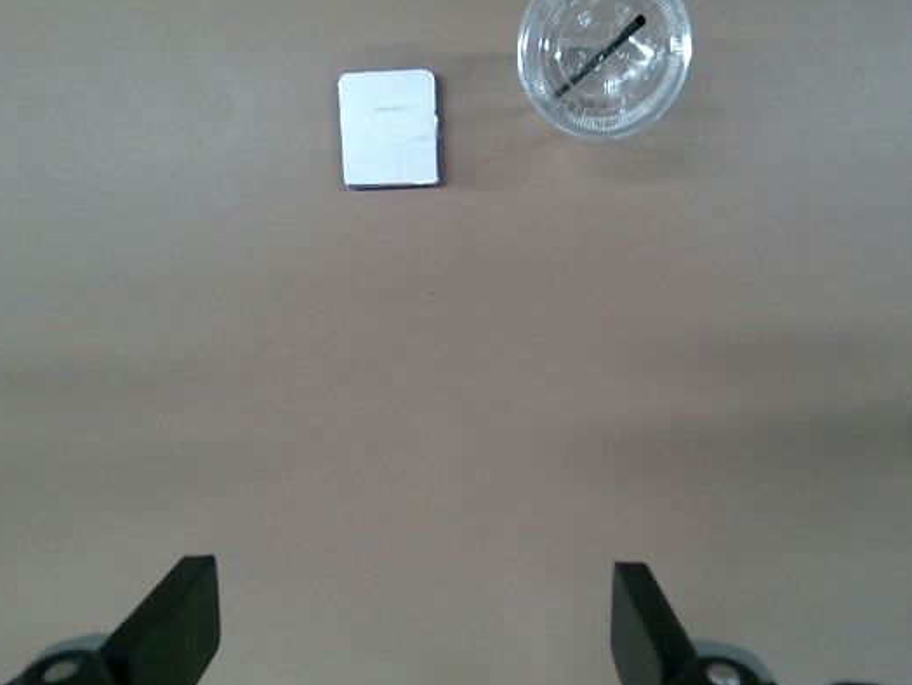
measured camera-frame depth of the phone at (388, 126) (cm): 52
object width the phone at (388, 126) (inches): 3
